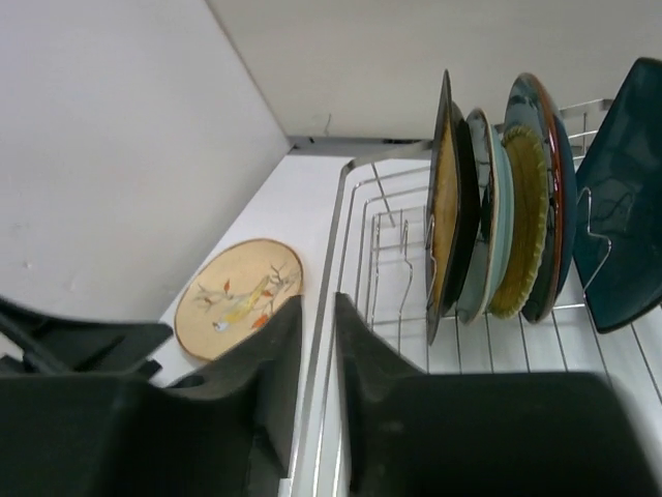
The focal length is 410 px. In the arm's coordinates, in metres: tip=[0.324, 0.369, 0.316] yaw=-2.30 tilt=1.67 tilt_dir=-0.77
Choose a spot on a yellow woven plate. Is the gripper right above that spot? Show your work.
Yellow woven plate: pixel (517, 228)
Spot straight below the gripper: below the image
Error right in the image ≈ 0.105 m
Error up in the image ≈ 0.157 m
Image right, in the arm's axes = (cos(yaw), sin(yaw)) = (cos(-2.30), sin(-2.30)) = (-0.666, -0.746)
Image up, in the arm's axes = (-sin(yaw), cos(yaw)) = (0.746, -0.666)
Move = error right × image right + error up × image up = 0.105 × (-0.666, -0.746) + 0.157 × (0.746, -0.666) = (0.047, -0.183) m
New position = tip + move = (0.324, 0.369) + (0.047, -0.183) = (0.371, 0.186) m
Distance to move = √(0.047² + (-0.183)²) = 0.189 m
Lined up (within 0.02 m)? 0.189 ≥ 0.02, so no
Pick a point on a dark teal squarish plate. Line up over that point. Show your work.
Dark teal squarish plate: pixel (626, 207)
Spot straight below the gripper: below the image
Error right in the image ≈ 0.190 m
Error up in the image ≈ 0.163 m
Image right, in the arm's axes = (cos(yaw), sin(yaw)) = (cos(-2.30), sin(-2.30)) = (-0.666, -0.746)
Image up, in the arm's axes = (-sin(yaw), cos(yaw)) = (0.746, -0.666)
Move = error right × image right + error up × image up = 0.190 × (-0.666, -0.746) + 0.163 × (0.746, -0.666) = (-0.005, -0.250) m
New position = tip + move = (0.324, 0.369) + (-0.005, -0.250) = (0.319, 0.119) m
Distance to move = √((-0.005)² + (-0.250)²) = 0.250 m
Already lined up (within 0.02 m)? 0.250 ≥ 0.02, so no
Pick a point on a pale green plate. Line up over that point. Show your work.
Pale green plate: pixel (504, 212)
Spot straight below the gripper: below the image
Error right in the image ≈ 0.093 m
Error up in the image ≈ 0.139 m
Image right, in the arm's axes = (cos(yaw), sin(yaw)) = (cos(-2.30), sin(-2.30)) = (-0.666, -0.746)
Image up, in the arm's axes = (-sin(yaw), cos(yaw)) = (0.746, -0.666)
Move = error right × image right + error up × image up = 0.093 × (-0.666, -0.746) + 0.139 × (0.746, -0.666) = (0.042, -0.162) m
New position = tip + move = (0.324, 0.369) + (0.042, -0.162) = (0.366, 0.207) m
Distance to move = √(0.042² + (-0.162)²) = 0.167 m
Already lined up (within 0.02 m)? 0.167 ≥ 0.02, so no
